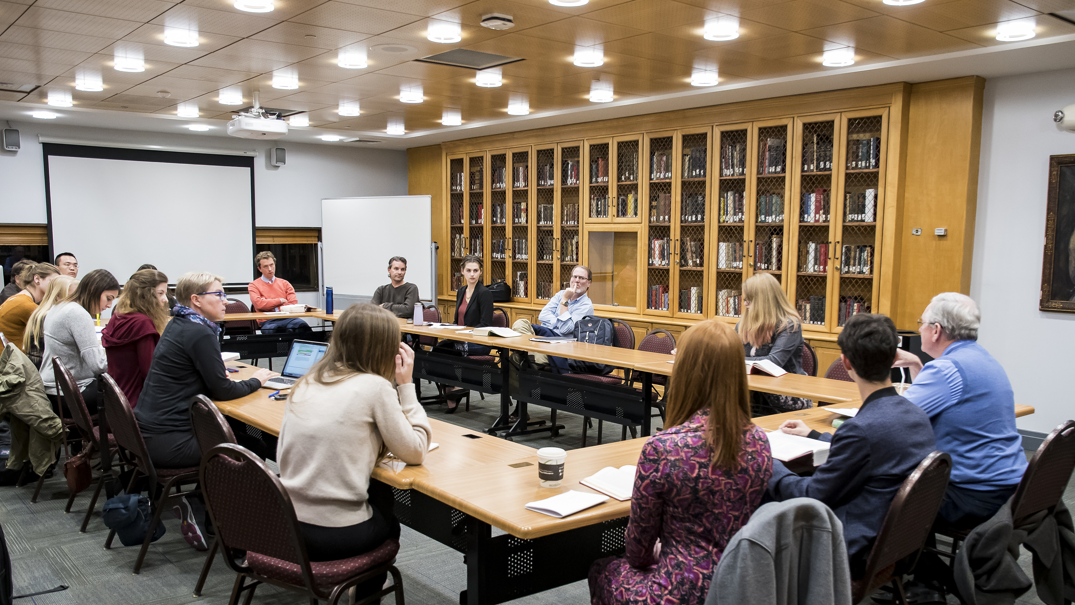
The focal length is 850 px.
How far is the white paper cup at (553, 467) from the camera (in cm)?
252.3
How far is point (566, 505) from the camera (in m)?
2.34
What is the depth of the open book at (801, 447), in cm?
307.0
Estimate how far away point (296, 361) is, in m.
4.57
